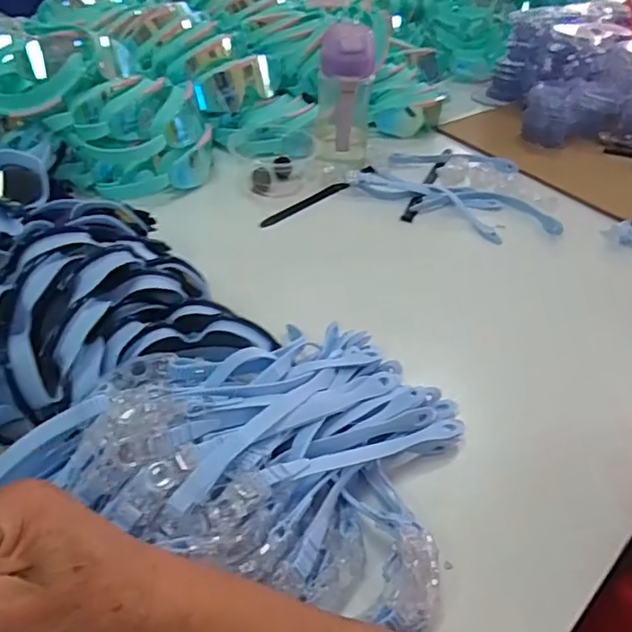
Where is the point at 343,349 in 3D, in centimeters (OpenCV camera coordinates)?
(2.3, 2.8, 49.6)

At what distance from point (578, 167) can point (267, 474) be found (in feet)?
2.290

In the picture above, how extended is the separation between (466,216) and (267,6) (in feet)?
1.656

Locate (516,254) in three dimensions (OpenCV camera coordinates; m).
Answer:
(0.232, -0.071, 0.685)

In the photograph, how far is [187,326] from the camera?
0.480 m

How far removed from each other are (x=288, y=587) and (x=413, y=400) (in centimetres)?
17.6

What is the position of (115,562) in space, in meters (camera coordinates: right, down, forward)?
(-0.089, 0.110, 0.264)

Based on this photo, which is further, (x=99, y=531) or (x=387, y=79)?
(x=387, y=79)

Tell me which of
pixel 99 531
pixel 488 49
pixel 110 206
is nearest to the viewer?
pixel 99 531

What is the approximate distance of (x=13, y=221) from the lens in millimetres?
529

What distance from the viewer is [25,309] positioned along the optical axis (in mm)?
424

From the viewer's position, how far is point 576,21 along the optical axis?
3.160ft

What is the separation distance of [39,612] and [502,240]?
60.6 centimetres

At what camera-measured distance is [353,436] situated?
0.439 metres

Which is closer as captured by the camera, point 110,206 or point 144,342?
point 144,342

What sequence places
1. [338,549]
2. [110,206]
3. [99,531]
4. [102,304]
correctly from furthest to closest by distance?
[110,206] → [102,304] → [338,549] → [99,531]

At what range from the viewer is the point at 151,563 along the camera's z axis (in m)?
0.273

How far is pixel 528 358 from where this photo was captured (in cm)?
63.1

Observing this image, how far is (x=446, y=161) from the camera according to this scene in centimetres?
84.0

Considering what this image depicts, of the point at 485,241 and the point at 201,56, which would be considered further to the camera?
the point at 201,56

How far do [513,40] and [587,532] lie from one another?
32.26 inches

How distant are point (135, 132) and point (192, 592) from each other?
0.575m

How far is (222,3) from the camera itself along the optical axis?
956mm
